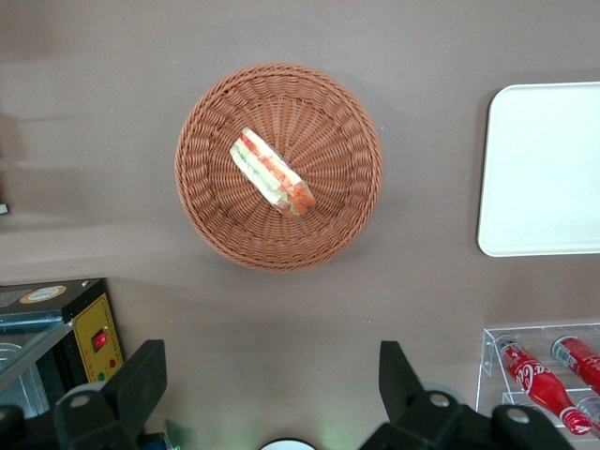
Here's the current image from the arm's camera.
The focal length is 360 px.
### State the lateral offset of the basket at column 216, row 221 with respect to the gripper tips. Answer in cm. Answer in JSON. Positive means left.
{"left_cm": 11.7}

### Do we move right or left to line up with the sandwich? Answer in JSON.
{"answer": "left"}

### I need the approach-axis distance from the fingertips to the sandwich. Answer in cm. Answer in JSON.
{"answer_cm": 31.6}

